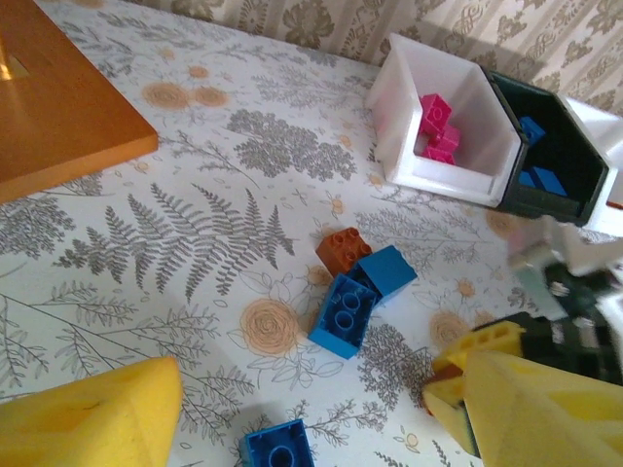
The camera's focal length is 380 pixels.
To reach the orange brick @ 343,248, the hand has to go right.
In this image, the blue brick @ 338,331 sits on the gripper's right.
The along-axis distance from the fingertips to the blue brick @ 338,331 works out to 125 millimeters.
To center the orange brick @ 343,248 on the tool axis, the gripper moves 19 millimeters to the right and 65 millimeters down.
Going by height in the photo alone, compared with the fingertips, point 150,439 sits lower.
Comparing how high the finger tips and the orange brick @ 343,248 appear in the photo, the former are lower.
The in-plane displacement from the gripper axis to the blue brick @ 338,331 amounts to 13 millimeters to the right and 92 millimeters down.
